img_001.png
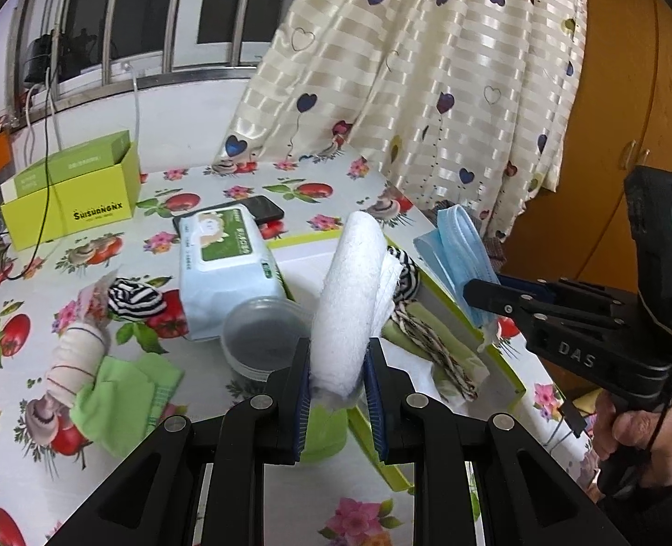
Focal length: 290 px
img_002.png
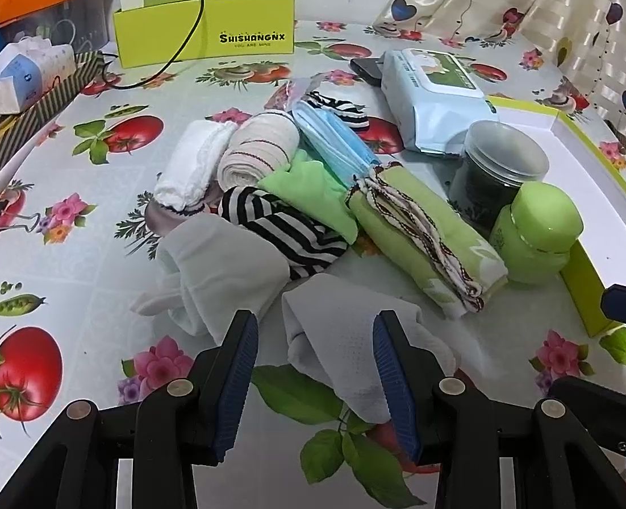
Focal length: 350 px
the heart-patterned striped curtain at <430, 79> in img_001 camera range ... 19.3 inches
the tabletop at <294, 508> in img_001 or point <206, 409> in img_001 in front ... the tabletop at <294, 508> in img_001
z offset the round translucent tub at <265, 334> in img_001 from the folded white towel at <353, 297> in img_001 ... 3.4 inches
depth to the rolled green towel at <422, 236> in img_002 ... 7.7 inches
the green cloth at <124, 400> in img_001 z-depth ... 6.7 inches
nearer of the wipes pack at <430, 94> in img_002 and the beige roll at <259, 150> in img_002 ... the beige roll
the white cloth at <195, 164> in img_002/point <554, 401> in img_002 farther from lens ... the white cloth at <195, 164> in img_002
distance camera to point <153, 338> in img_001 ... 9.1 inches
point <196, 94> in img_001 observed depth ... 17.1 inches
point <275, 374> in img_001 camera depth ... 3.8 inches
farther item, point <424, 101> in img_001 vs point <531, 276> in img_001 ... point <531, 276> in img_001
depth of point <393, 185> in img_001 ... 18.5 inches
